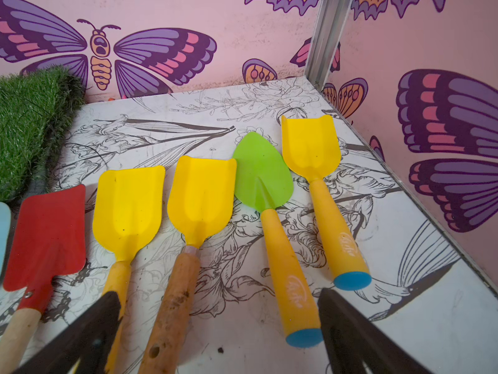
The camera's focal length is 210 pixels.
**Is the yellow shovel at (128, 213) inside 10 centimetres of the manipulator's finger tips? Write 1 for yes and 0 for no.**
0

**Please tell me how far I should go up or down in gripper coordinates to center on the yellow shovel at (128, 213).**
3.4 centimetres down

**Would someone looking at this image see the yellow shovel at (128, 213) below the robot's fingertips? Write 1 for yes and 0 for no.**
0

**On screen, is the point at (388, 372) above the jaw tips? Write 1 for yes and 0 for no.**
0

